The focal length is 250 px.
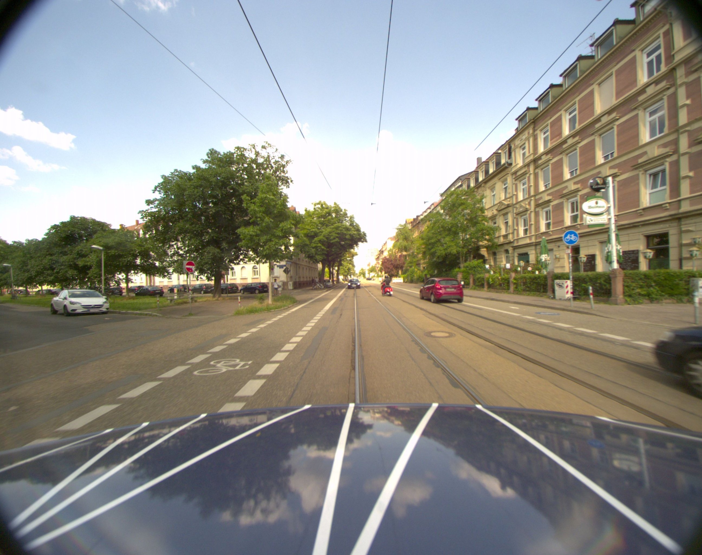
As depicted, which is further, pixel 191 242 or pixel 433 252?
pixel 433 252

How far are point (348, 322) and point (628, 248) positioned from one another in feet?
61.7

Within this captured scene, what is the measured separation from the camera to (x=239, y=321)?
10824 millimetres

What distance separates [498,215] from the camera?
29022 millimetres

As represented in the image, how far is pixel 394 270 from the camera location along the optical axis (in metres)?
72.0

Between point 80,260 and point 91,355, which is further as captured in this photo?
point 80,260

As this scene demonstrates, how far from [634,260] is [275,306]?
2185 centimetres

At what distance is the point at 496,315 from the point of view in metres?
9.47

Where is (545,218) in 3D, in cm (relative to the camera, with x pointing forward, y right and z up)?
(2218, 1735, 559)

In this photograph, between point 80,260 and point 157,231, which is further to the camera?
point 80,260

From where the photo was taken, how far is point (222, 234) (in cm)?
2033

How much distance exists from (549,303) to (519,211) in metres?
16.9

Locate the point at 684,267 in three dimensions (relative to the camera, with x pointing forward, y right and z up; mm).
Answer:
(12600, 16977, 630)

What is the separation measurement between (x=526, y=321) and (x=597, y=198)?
7.62 meters

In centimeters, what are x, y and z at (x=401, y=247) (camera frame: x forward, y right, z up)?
(5543, 1100, 731)

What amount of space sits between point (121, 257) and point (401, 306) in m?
25.7

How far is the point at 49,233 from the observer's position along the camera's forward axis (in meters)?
25.6

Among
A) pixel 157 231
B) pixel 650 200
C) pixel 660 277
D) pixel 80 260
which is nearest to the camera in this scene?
pixel 660 277

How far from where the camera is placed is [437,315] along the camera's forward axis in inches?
384

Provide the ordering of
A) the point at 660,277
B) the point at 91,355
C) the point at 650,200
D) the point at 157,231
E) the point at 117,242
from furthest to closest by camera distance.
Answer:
the point at 117,242
the point at 157,231
the point at 650,200
the point at 660,277
the point at 91,355

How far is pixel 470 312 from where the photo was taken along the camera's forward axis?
10.3 m

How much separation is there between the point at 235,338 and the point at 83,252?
98.9 feet

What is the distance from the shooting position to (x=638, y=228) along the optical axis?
14.7 metres
